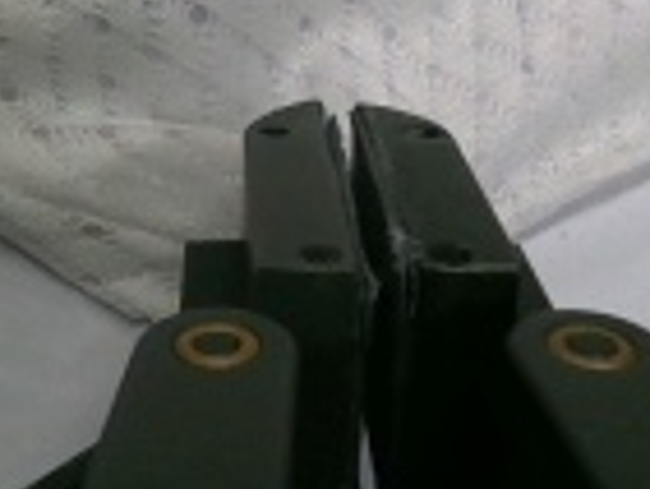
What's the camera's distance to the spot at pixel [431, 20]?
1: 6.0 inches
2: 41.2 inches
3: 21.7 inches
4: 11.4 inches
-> 1
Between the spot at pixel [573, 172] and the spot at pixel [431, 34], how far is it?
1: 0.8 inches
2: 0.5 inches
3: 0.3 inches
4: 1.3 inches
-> 4
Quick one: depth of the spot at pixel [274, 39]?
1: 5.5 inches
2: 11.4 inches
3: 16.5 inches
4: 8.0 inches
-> 1
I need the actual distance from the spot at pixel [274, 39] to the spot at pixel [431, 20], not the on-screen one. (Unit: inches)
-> 1.0 inches
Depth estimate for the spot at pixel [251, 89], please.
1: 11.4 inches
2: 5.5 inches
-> 2
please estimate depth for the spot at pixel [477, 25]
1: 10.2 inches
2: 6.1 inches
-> 2
